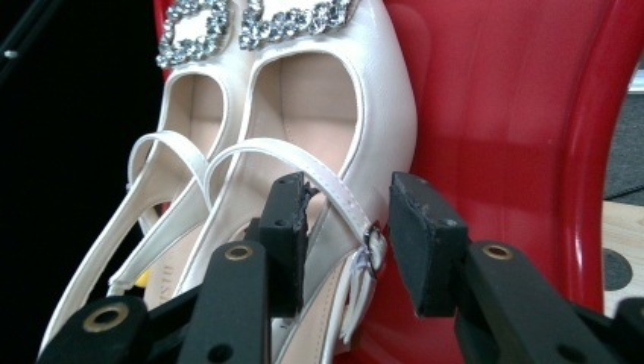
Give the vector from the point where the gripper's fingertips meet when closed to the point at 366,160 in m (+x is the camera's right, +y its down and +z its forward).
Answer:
(0.009, -0.015, 0.016)

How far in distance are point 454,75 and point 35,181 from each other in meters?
1.086

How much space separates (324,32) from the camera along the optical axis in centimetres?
14.2

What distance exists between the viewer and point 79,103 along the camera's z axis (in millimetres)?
898

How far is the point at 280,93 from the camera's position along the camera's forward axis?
176 mm

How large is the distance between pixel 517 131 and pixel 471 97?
0.074 feet

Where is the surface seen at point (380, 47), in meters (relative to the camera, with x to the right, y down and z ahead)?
(0.025, -0.056, 0.136)

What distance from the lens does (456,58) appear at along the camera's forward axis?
0.456ft

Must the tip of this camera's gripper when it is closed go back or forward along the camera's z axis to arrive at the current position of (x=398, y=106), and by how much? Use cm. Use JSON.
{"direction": "forward", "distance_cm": 2.3}

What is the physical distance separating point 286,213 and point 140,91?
1.104 metres

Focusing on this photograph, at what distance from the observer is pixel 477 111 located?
0.137 metres

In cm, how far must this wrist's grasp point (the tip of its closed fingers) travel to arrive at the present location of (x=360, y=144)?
2.5

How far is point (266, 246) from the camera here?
0.075 meters

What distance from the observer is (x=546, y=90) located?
12.0cm

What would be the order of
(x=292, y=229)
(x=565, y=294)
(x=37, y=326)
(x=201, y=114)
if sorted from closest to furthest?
1. (x=292, y=229)
2. (x=565, y=294)
3. (x=201, y=114)
4. (x=37, y=326)

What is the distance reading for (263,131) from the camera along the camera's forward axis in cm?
17.2

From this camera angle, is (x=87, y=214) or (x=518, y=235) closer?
(x=518, y=235)

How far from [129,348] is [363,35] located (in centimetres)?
13.1

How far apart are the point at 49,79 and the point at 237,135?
0.964m

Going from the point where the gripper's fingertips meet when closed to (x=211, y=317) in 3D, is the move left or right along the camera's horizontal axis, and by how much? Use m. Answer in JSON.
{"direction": "left", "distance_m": 0.027}

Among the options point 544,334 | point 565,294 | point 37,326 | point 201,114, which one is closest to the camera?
point 544,334

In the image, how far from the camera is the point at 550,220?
0.404 ft

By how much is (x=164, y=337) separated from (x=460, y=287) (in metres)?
0.062

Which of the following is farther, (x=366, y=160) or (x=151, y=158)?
(x=151, y=158)

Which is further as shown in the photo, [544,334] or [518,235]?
[518,235]

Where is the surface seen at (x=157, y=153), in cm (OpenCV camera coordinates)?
(-9.7, -1.6, 19.4)

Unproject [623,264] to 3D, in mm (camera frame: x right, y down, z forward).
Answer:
(350, 96, 380)
